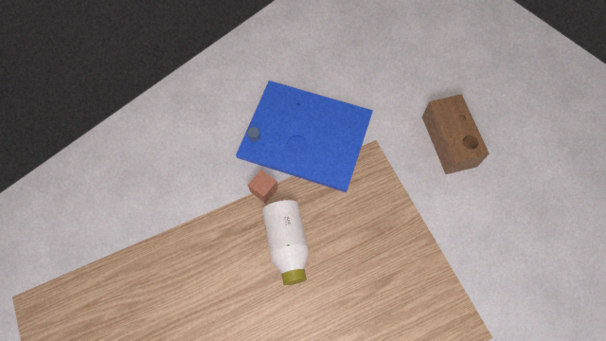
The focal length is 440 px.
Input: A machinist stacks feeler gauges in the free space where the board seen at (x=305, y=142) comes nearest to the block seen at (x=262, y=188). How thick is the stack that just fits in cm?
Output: 1.6cm
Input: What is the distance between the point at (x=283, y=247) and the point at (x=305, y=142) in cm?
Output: 17.4cm
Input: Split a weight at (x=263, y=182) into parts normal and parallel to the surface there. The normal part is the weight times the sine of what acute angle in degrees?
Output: 90 deg
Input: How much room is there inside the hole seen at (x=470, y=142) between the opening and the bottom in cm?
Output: 2.0cm
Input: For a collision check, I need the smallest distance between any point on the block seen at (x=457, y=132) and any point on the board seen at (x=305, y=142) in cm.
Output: 7.6cm
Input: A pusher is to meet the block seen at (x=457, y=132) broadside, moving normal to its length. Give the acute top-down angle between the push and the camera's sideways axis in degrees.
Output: 13 deg
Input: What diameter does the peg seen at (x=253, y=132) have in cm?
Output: 1.7cm
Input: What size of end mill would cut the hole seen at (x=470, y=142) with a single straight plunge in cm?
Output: 2.2cm
